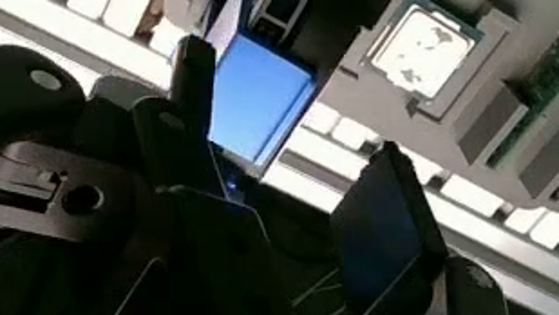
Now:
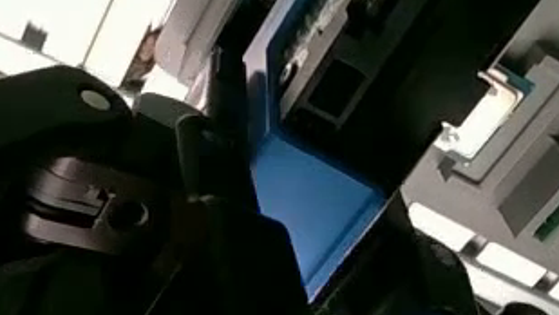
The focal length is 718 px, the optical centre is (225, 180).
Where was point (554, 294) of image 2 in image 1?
[509, 223]
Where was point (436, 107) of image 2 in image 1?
[357, 16]
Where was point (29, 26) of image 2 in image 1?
out of view
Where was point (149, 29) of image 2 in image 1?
out of view
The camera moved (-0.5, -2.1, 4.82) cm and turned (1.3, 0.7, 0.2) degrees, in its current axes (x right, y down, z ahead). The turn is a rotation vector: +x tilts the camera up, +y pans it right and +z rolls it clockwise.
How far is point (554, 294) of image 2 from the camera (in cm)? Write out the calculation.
Match in image 1: (509, 223)
Lens distortion: small
Corrected for the turn = (509, 223) rotated by (-1.3, -0.7, -0.2) degrees = (500, 238)
Parallax in y = 238 - 294 = -56 px
Pixels from centre = 238 - 180 = 58 px
Depth = (focal length * move down - pixels from centre * move ahead) / parallax = (718 * (-2.1) - 58 * 4.82) / (-56) = (-1507.8 - 279.56) / (-56) = -1787.36 / (-56) = 31.9 cm
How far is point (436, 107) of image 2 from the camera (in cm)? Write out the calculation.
Match in image 1: (357, 16)
Lens distortion: small
Corrected for the turn = (357, 16) rotated by (-1.3, -0.7, -0.2) degrees = (347, 33)
Parallax in x = 347 - 436 = -89 px
Pixels from centre = 347 - 225 = 122 px
Depth = (focal length * move right - pixels from centre * move ahead) / parallax = (718 * (-0.5) - 122 * 4.82) / (-89) = (-359 - 588.04) / (-89) = -947.04 / (-89) = 10.6 cm
